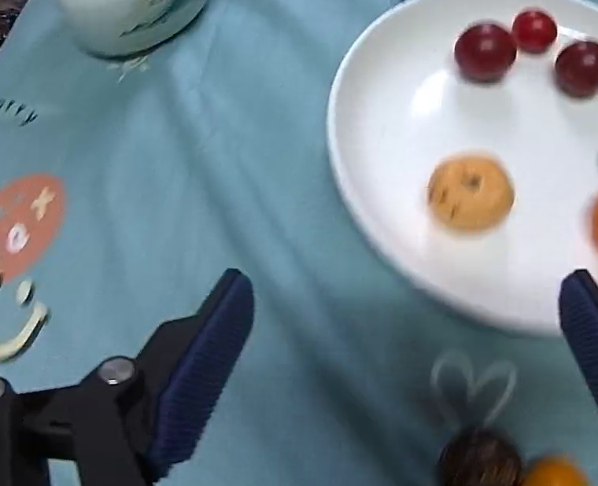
depth of the point at column 416, row 477: 21.3 centimetres.
straight-line distance the point at column 237, row 69 to the point at column 348, row 374: 21.7 centimetres.
range to the point at column 338, row 337: 24.4 centimetres.
the point at column 348, row 374 depth: 23.7 centimetres.
camera depth of the point at column 587, row 204: 24.8 centimetres.
